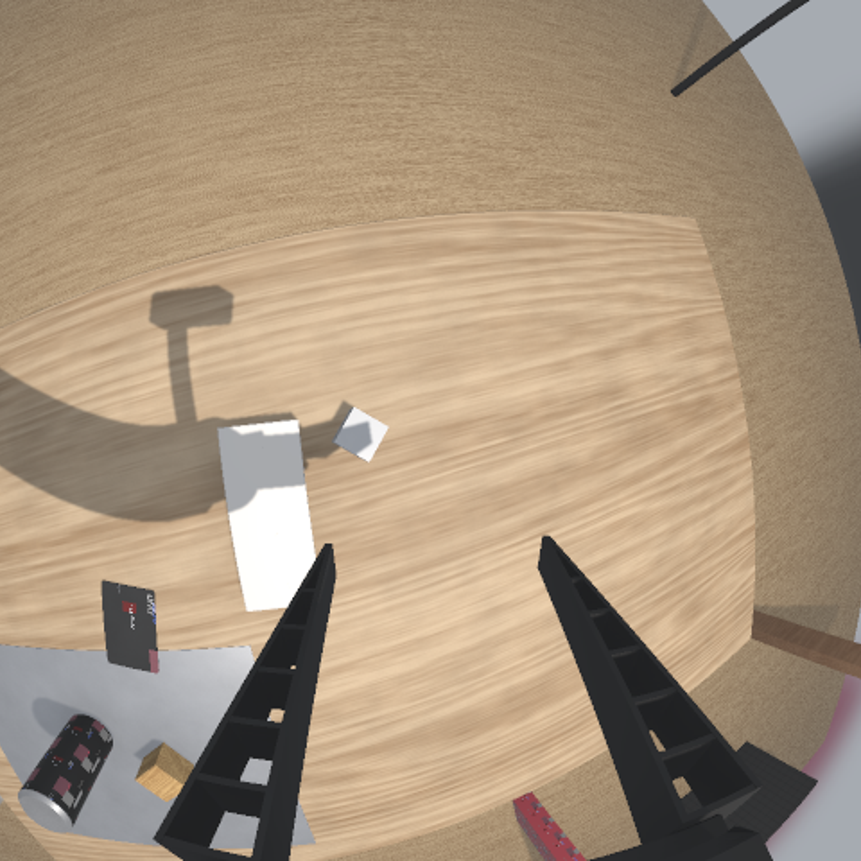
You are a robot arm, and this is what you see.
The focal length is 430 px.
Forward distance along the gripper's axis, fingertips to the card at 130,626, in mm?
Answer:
About 106 millimetres.
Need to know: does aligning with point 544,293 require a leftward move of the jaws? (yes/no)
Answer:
No.
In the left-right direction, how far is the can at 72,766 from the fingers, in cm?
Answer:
Left 30.0 centimetres.
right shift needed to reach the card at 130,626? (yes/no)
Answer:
No.
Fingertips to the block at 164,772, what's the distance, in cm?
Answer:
About 38.0 centimetres.
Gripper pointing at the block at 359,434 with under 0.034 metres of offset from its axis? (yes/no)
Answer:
No.
